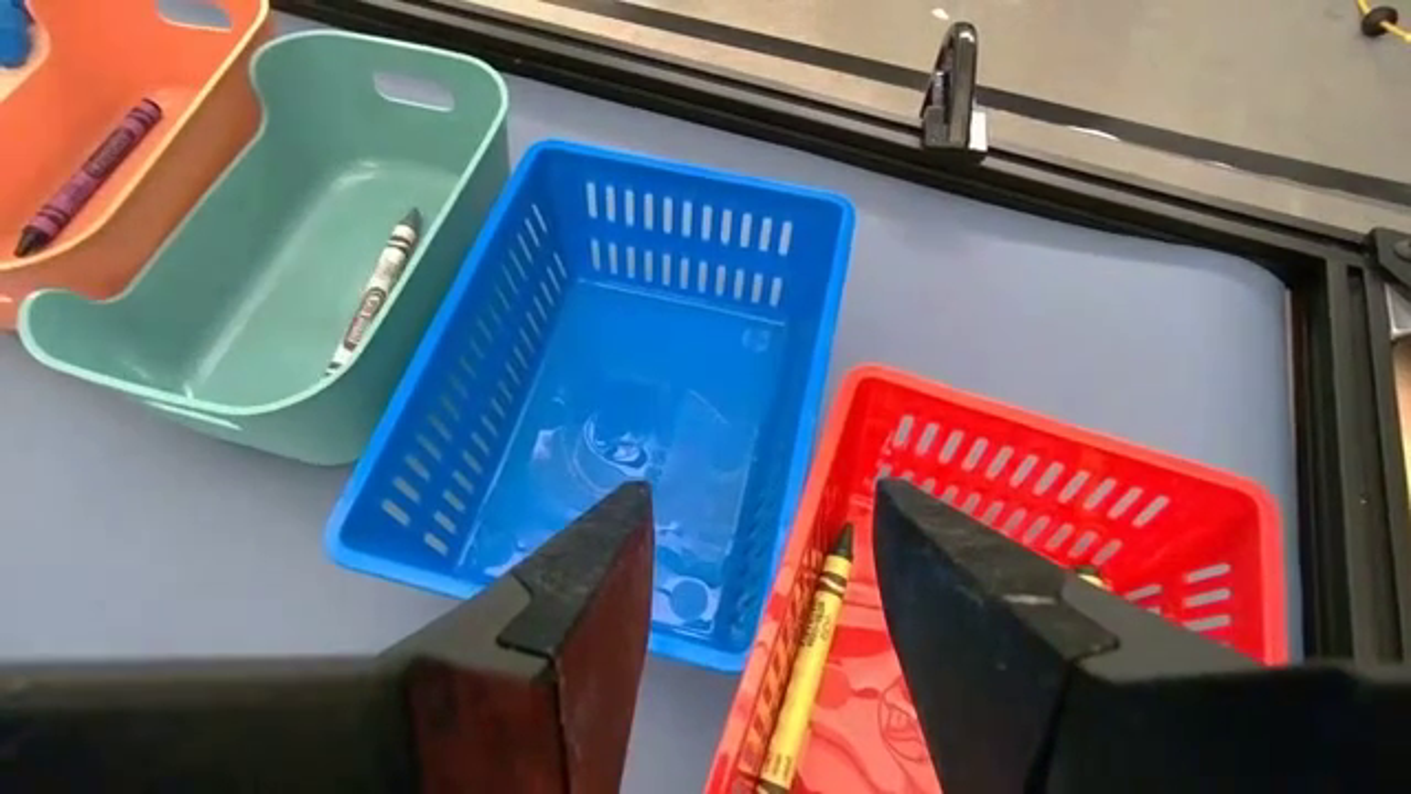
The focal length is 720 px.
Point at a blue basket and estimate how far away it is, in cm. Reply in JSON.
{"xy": [620, 362], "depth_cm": 26.5}
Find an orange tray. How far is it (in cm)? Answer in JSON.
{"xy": [124, 51], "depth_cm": 30.9}
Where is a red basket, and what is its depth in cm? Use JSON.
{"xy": [1110, 506], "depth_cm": 20.2}
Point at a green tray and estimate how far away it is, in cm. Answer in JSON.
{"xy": [380, 142], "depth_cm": 29.7}
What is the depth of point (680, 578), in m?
0.226
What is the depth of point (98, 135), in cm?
31.0
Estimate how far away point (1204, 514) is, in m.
0.190
